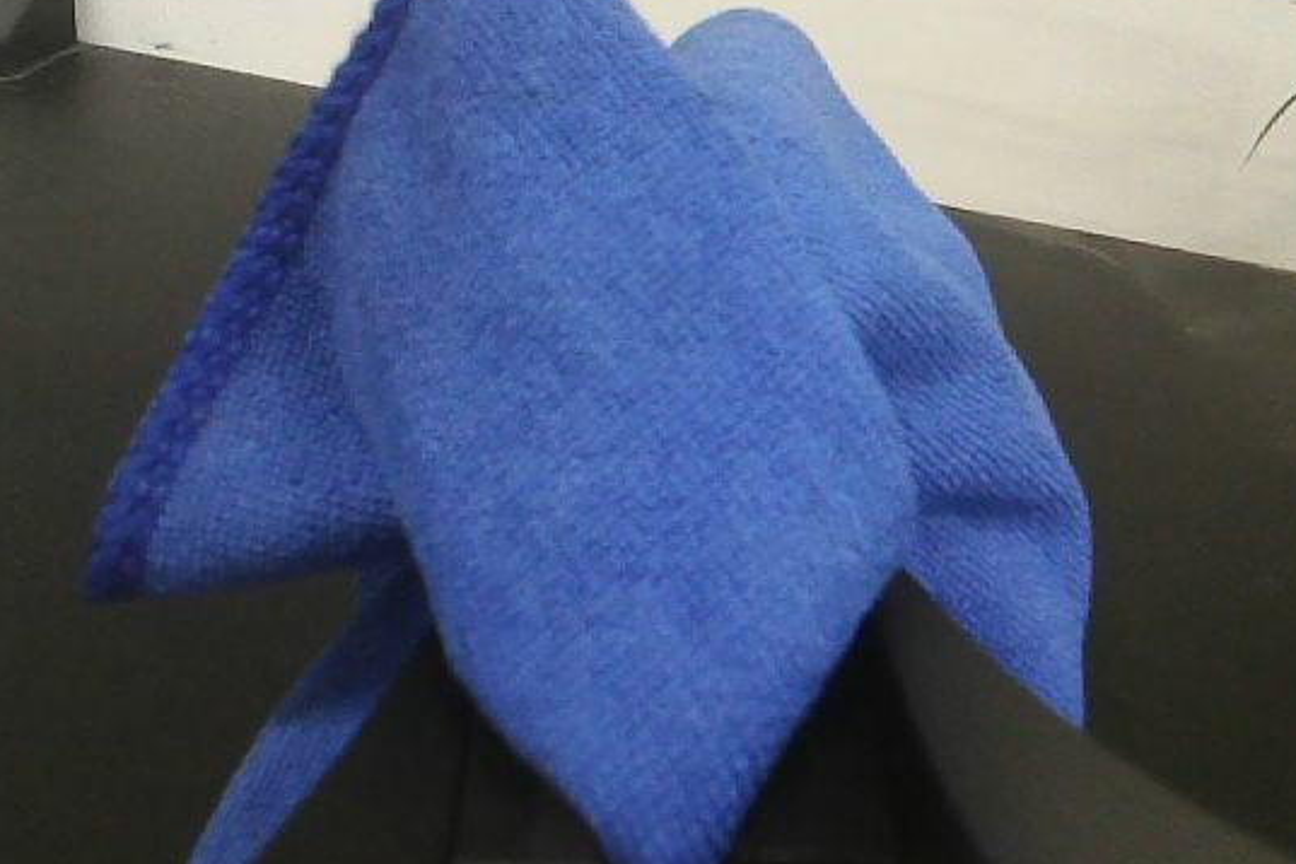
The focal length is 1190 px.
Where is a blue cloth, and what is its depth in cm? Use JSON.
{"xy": [592, 334], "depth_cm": 9.5}
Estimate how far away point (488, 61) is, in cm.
10.6
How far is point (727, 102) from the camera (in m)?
0.111
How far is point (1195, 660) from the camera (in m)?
0.466
